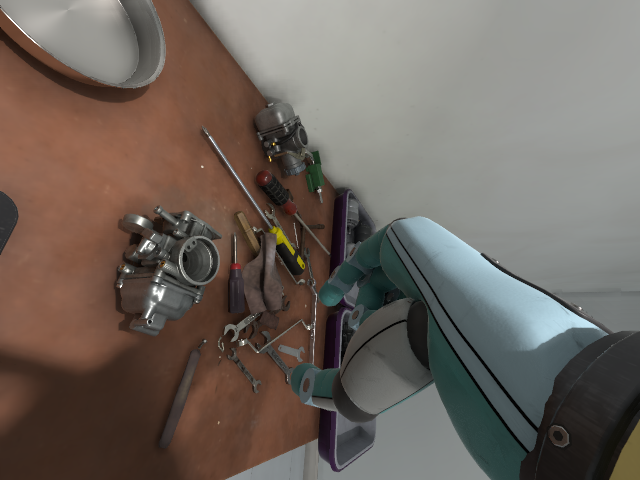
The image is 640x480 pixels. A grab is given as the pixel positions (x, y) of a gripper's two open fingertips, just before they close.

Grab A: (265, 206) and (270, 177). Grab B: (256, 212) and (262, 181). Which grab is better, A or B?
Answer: A

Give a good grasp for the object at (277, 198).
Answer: [[257, 197], [263, 167]]

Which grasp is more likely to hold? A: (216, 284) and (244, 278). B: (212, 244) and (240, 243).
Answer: A

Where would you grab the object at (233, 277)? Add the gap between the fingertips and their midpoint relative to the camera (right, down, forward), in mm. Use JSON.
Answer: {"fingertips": [[217, 277], [243, 277]], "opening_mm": 54, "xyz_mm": [-129, 55, 421]}

